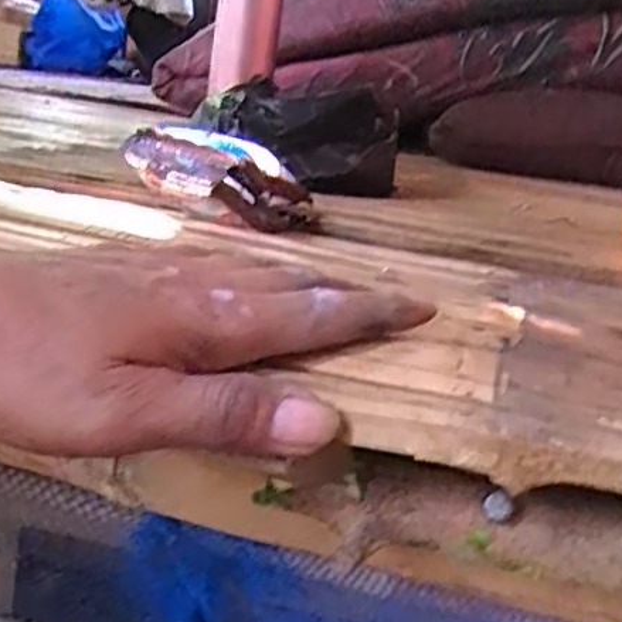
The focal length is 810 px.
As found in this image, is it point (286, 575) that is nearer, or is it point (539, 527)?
point (539, 527)

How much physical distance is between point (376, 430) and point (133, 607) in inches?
8.15

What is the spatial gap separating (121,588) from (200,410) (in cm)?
19.8

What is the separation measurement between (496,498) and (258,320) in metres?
0.088

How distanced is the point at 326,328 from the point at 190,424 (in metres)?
0.057

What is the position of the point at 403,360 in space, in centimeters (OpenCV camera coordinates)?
(2.9, 1.5, 25.5)

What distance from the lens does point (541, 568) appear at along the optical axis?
248mm

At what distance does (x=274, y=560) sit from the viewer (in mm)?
332

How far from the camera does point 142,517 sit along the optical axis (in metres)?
0.349

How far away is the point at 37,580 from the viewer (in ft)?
1.276

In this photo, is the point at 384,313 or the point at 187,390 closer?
the point at 187,390

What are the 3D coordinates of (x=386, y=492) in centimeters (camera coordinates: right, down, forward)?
(2.3, 5.6, 25.3)

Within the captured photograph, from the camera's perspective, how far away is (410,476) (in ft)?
0.835

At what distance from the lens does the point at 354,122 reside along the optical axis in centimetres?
60.4

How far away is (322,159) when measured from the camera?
0.601 metres

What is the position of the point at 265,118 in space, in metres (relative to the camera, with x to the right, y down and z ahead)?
(-0.033, -0.140, 0.582)

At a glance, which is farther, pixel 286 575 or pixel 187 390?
pixel 286 575

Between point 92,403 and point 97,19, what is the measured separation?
1.978m

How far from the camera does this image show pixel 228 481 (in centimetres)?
28.5

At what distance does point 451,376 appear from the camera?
0.816 ft

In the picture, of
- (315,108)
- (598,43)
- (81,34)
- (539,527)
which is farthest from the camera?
(81,34)

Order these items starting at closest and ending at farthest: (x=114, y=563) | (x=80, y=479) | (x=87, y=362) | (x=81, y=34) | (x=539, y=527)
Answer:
1. (x=87, y=362)
2. (x=539, y=527)
3. (x=80, y=479)
4. (x=114, y=563)
5. (x=81, y=34)

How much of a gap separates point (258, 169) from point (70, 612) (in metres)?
0.239
